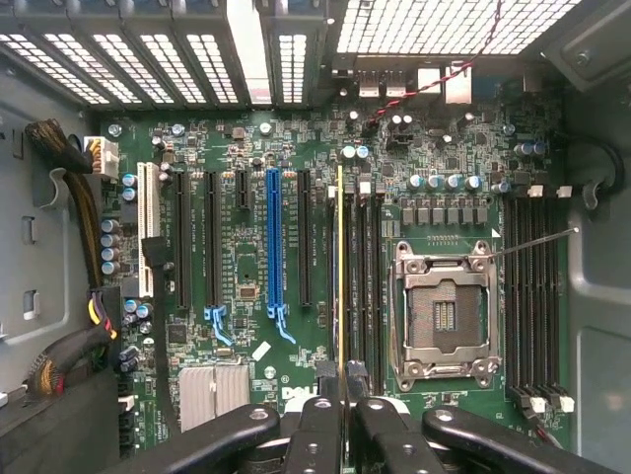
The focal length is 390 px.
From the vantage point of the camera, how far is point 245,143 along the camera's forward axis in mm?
265

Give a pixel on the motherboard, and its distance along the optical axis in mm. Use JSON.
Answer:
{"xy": [245, 282], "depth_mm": 265}

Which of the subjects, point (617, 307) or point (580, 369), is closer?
point (617, 307)

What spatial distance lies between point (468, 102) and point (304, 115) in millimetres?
107

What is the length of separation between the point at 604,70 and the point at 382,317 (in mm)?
191

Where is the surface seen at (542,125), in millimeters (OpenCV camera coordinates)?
(164, -83, 277)

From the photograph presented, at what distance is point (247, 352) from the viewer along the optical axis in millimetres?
265

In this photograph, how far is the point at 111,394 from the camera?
230 millimetres

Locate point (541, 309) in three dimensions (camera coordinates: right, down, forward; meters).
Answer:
(0.160, 0.048, 0.272)

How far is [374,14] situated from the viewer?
19.2cm

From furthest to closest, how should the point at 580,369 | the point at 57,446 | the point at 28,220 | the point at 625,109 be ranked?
the point at 580,369 → the point at 625,109 → the point at 28,220 → the point at 57,446

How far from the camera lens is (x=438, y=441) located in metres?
0.095

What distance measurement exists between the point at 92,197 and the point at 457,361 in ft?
0.868

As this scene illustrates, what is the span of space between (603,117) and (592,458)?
0.228 m

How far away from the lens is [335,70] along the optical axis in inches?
9.53

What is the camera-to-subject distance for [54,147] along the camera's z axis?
0.632 feet

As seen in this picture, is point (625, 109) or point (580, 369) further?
point (580, 369)

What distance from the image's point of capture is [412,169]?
271mm
